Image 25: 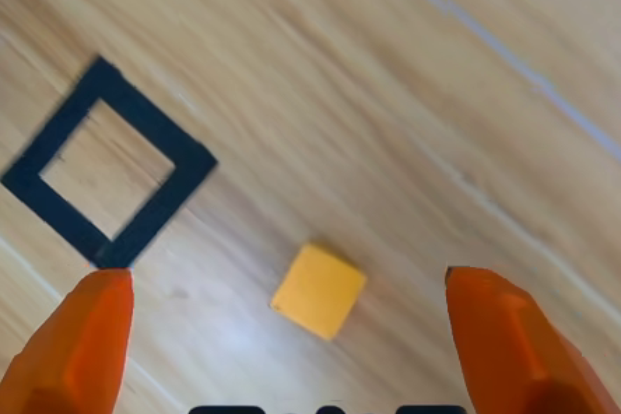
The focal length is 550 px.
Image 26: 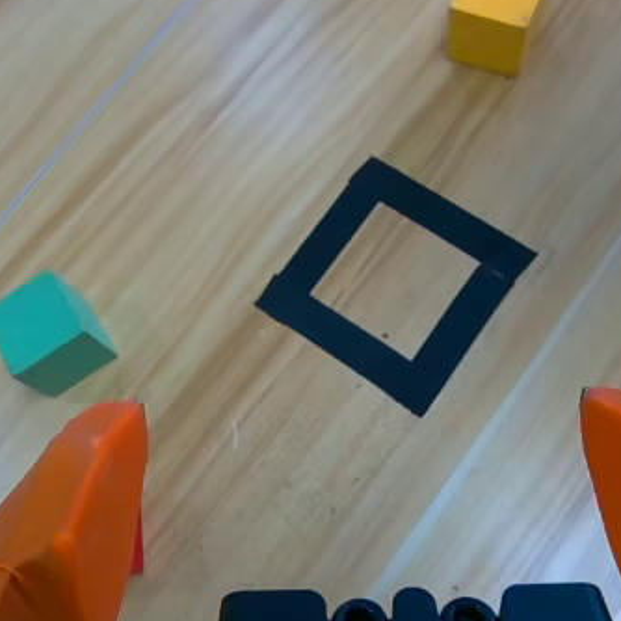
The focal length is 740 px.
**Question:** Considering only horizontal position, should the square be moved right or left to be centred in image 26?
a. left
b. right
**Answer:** a. left

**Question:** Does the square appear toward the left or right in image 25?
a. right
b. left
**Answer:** b. left

